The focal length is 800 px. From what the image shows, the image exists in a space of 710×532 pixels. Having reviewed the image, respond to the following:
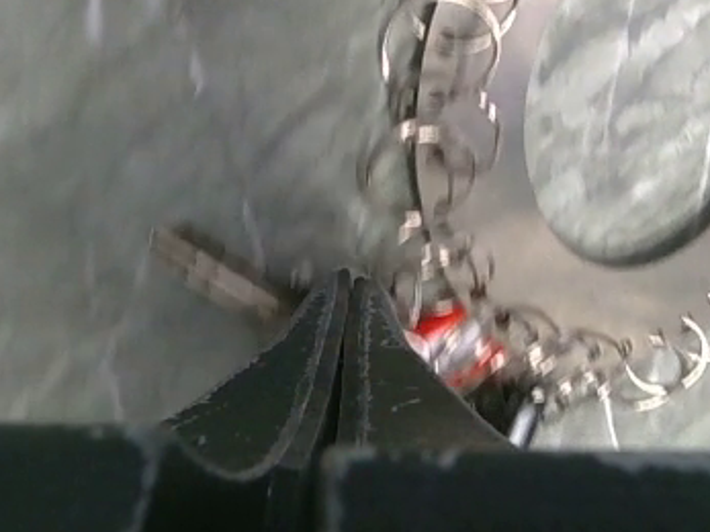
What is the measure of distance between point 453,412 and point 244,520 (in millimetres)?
41

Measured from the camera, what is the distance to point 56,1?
4.66 inches

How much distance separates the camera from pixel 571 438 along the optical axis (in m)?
0.22

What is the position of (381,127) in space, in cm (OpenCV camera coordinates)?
(0.5, -2.7, 15.5)

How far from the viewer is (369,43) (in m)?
0.15

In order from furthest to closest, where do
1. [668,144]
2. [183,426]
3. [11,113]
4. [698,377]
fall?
[698,377], [668,144], [11,113], [183,426]

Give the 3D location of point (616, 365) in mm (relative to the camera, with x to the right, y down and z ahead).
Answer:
(72, 27, 220)

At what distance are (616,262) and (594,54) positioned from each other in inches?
2.27

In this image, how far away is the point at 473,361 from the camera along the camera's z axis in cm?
19.1

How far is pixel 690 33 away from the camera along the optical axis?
0.618ft

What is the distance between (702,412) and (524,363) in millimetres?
90

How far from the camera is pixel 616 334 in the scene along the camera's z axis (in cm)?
21.5

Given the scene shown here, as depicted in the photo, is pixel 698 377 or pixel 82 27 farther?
pixel 698 377

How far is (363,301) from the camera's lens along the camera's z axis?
127 mm

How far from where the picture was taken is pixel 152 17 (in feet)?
0.41

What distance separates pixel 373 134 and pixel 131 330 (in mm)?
58

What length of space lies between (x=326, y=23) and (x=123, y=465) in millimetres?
118

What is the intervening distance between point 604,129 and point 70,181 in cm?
12.0

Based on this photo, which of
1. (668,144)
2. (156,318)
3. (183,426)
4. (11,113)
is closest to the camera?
(183,426)

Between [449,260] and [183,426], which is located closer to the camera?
[183,426]

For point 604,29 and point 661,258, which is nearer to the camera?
point 604,29

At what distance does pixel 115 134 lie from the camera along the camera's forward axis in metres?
0.13

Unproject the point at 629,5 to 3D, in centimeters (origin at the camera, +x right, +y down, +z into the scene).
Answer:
(6.2, -5.9, 17.5)
